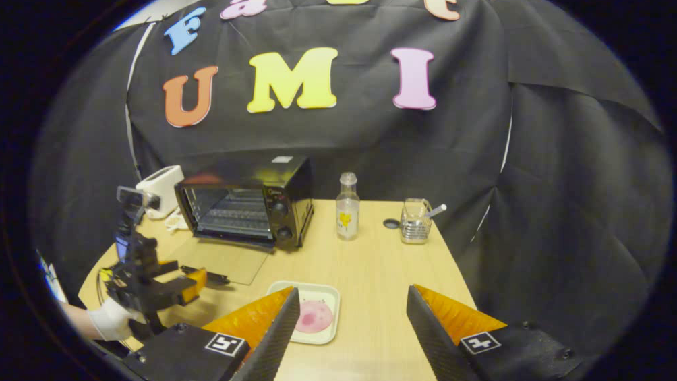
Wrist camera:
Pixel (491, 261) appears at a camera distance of 75 cm.
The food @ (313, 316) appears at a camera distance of 33 cm.
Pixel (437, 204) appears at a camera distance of 87 cm.
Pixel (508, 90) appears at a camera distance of 59 cm.
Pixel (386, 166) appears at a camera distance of 82 cm.
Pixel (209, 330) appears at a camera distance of 7 cm.
